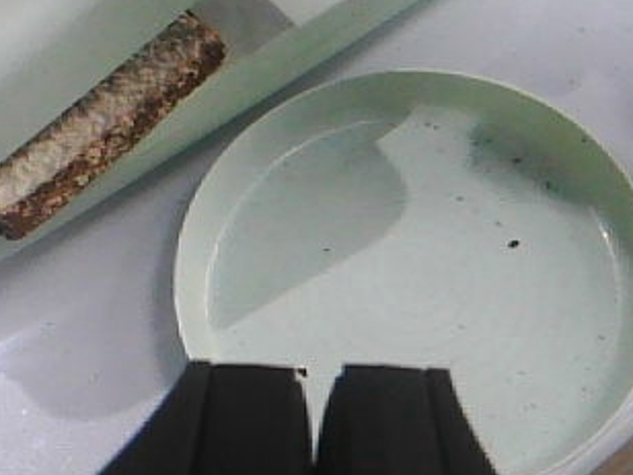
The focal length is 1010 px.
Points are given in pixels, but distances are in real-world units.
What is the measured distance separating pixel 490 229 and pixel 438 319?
4.5 cm

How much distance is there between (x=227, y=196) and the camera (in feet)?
1.353

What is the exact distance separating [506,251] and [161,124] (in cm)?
14.5

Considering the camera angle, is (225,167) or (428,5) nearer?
(225,167)

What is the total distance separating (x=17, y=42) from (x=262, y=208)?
0.128 m

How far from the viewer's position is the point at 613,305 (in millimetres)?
385

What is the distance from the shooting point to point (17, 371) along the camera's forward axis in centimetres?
39.7

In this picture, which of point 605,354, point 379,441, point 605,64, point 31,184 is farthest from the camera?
point 605,64

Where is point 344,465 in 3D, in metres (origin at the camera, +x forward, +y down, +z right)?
(0.095, 0.021, 0.003)

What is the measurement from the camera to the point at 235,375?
0.111 m

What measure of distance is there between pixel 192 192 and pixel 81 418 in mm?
105

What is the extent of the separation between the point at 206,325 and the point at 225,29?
117mm

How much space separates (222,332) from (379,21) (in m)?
0.150

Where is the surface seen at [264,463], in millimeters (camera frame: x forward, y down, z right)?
(96, 21, -5)

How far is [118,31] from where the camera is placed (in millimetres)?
342

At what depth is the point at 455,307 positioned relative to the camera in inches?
15.39

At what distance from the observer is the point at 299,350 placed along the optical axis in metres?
0.387

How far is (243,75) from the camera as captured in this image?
1.303 feet

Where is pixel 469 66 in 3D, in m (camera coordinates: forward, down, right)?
(0.454, -0.077, 0.069)

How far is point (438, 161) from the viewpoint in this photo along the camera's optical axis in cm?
42.4

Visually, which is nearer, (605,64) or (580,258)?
(580,258)

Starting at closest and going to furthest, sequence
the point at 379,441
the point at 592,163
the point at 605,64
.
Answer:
the point at 379,441 < the point at 592,163 < the point at 605,64
